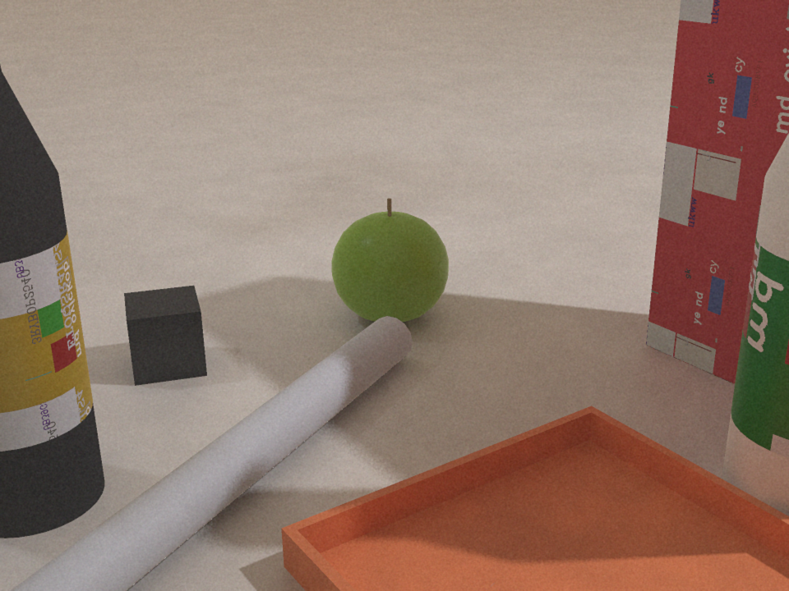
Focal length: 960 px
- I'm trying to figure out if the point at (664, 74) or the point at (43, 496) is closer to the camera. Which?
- The point at (43, 496).
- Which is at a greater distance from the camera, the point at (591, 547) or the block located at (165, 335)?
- The block located at (165, 335).
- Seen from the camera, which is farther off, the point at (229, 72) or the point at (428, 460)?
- The point at (229, 72).
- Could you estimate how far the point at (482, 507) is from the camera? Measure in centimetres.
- About 39.3 cm.
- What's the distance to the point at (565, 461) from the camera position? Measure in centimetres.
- About 42.4 cm.
